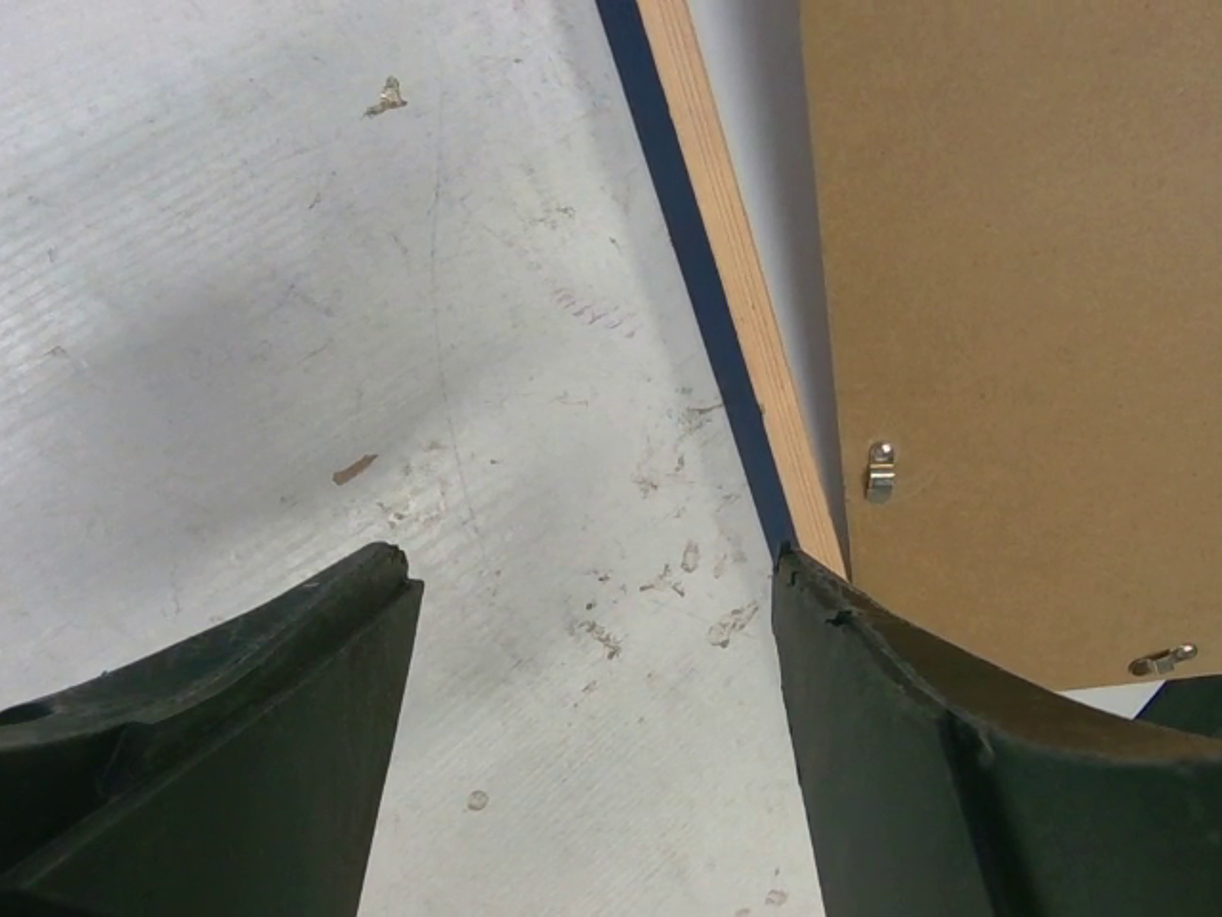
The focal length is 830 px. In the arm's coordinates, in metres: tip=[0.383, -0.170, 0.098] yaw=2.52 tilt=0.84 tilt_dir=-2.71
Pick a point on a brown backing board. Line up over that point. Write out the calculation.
Brown backing board: at (1123, 176)
Going straight down, the gripper lands at: (442, 478)
Offset right in the picture ≈ 0.165 m
Offset up in the picture ≈ 0.082 m
Picture right, in the arm's axes = (cos(yaw), sin(yaw)) = (cos(2.52), sin(2.52)) = (-0.813, 0.582)
Picture up, in the arm's axes = (-sin(yaw), cos(yaw)) = (-0.582, -0.813)
Move = offset right × picture right + offset up × picture up = 0.165 × (-0.813, 0.582) + 0.082 × (-0.582, -0.813) = (-0.182, 0.029) m
Goal = tip + move = (0.383, -0.170) + (-0.182, 0.029) = (0.201, -0.141) m
Distance to move = √((-0.182)² + 0.029²) = 0.184 m
Lined up already (within 0.02 m)? 0.184 ≥ 0.02, so no
